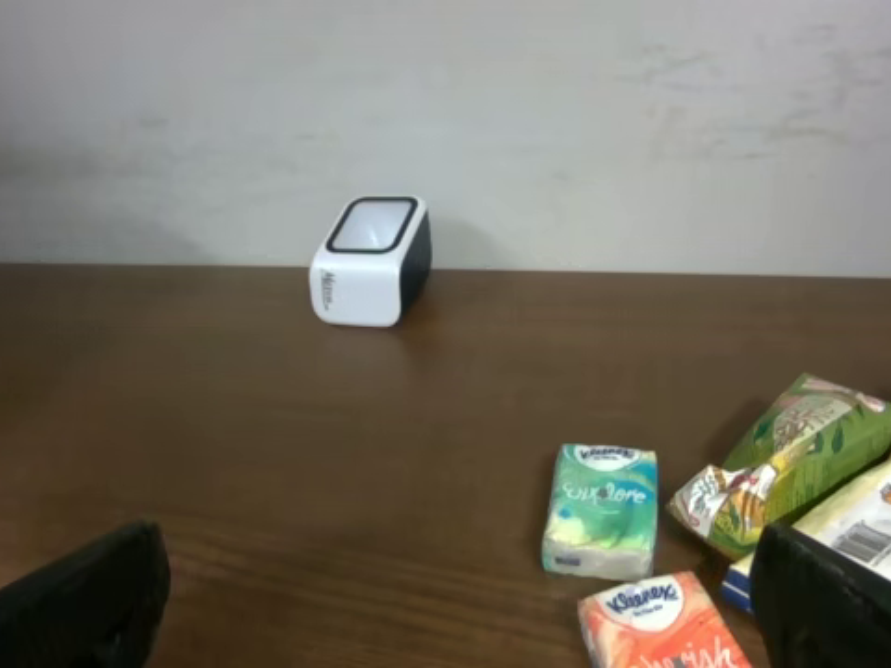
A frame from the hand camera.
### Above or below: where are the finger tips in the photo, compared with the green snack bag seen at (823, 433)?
In the photo, the finger tips are below the green snack bag seen at (823, 433).

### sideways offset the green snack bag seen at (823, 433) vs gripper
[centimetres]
Something like 17.6 centimetres to the right.

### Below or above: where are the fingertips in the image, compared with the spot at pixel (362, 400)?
The fingertips appear below the spot at pixel (362, 400) in the image.

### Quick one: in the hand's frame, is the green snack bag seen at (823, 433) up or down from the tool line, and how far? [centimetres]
Shift 9.4 centimetres down.

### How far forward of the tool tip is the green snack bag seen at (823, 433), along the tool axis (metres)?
0.173 metres ahead.

